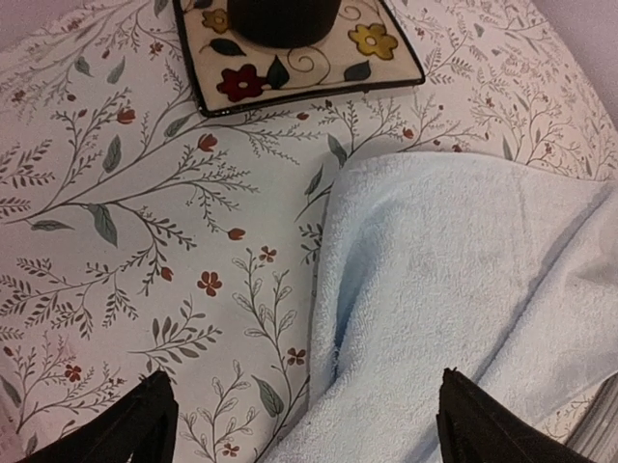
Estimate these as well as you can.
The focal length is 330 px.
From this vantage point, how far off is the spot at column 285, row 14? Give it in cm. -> That's 21.7 cm.
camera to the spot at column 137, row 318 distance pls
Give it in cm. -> It's roughly 20.2 cm from the lens.
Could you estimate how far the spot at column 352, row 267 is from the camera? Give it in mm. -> Around 240 mm.
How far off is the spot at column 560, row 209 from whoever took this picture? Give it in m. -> The spot at column 560, row 209 sits about 0.313 m away.
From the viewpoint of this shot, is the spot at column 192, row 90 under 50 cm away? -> yep
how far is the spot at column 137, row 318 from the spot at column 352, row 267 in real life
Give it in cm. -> Close to 15.9 cm.
